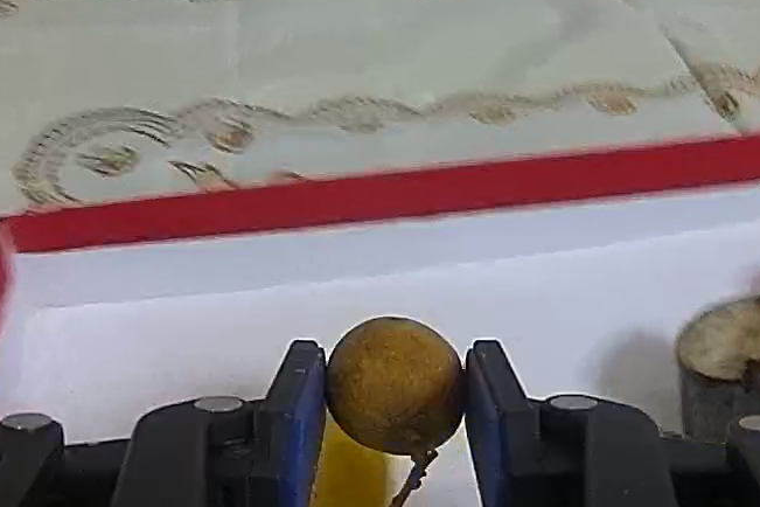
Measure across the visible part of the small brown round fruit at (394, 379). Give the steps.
Actual size ≈ 2.3 cm
Edge pixels: (385, 453), (403, 318)
Size in the image = √((403 - 385)² + (453 - 318)²) = 136 px
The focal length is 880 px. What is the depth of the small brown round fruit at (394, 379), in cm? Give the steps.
Depth = focal length × actual size / size in the image = 880 × 2.3 / 136 = 14.9 cm
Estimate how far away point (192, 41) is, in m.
0.406
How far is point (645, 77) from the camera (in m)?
0.386
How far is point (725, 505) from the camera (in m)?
0.090
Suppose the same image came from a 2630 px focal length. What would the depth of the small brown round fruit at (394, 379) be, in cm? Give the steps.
Depth = focal length × actual size / size in the image = 2630 × 2.3 / 136 = 44.5 cm
